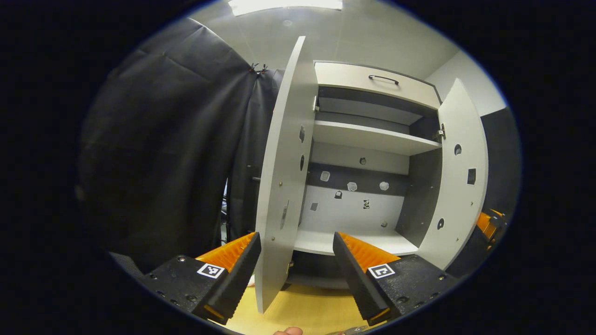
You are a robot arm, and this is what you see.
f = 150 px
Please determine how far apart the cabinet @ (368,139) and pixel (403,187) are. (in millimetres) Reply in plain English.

I'd say 348 mm.

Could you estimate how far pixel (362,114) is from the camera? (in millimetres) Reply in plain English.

The depth is 609 mm.

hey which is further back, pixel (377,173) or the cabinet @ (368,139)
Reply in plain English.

The more distant is pixel (377,173).

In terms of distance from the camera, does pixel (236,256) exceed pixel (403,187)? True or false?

false

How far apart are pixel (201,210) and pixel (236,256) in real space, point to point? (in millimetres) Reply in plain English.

The distance is about 599 mm.

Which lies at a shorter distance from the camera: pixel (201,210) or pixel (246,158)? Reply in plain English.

The nearer one is pixel (201,210).

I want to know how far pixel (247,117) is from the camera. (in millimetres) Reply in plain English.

It's about 759 mm away.

